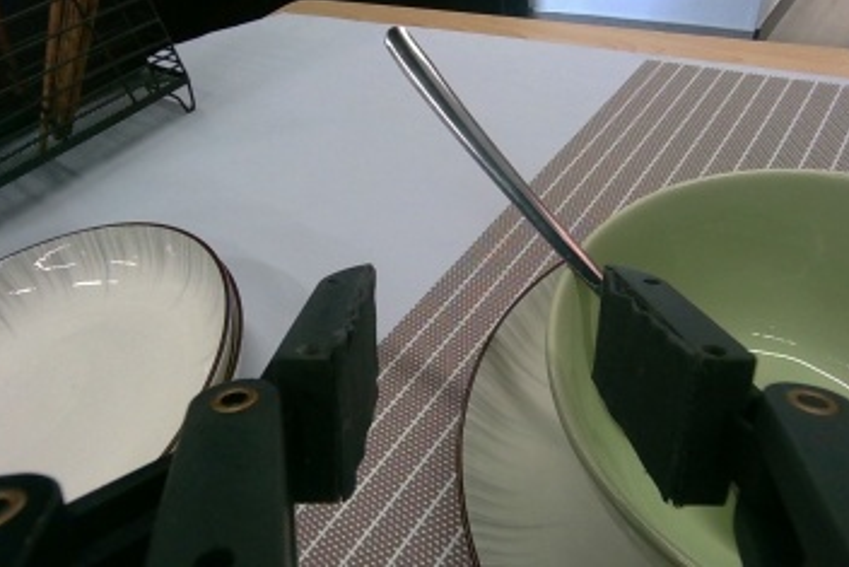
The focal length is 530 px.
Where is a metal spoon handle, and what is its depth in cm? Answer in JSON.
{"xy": [476, 138], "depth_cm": 13.5}
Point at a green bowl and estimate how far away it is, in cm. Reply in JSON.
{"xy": [777, 266], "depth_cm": 16.1}
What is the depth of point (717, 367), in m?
0.07
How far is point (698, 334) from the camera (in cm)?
7.6
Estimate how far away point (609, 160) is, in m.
0.29
